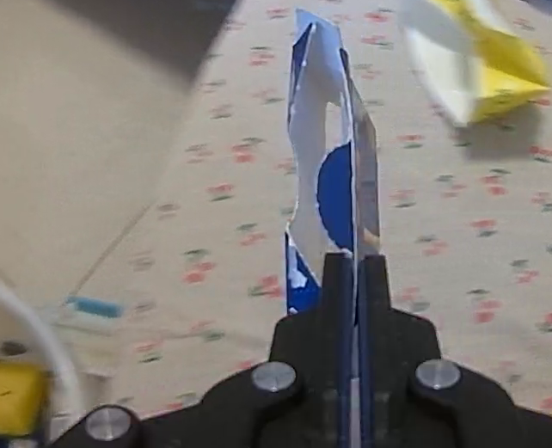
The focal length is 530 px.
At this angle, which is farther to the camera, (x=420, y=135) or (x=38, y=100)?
(x=38, y=100)

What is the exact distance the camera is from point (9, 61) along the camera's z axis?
791mm

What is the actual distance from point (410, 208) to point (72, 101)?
62.4 centimetres

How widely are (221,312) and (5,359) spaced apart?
0.803ft

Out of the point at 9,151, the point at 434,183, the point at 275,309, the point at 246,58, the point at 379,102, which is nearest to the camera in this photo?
the point at 275,309

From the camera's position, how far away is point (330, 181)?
128mm

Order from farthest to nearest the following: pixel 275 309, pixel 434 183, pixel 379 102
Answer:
pixel 379 102 → pixel 434 183 → pixel 275 309

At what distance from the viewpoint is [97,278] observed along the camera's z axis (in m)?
0.617

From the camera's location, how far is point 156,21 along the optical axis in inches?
32.25

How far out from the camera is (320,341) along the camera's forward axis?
9.1 cm

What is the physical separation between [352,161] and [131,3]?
847 mm

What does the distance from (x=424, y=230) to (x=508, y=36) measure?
0.394 ft

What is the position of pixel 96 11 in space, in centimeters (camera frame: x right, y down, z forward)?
(-32.5, -35.6, 83.7)

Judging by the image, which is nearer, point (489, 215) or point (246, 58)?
point (489, 215)

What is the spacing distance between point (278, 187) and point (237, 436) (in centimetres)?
23.3

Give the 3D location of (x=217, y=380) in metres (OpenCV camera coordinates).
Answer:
(-0.029, 0.075, 0.246)

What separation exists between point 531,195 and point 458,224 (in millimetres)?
51

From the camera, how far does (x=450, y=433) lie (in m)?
0.071

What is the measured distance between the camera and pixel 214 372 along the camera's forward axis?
0.250 meters

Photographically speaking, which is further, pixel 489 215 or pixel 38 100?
pixel 38 100

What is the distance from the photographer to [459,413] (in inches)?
2.77

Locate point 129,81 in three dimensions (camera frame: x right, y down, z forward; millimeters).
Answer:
(-225, -207, 758)

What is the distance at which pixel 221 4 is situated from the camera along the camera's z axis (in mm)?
833
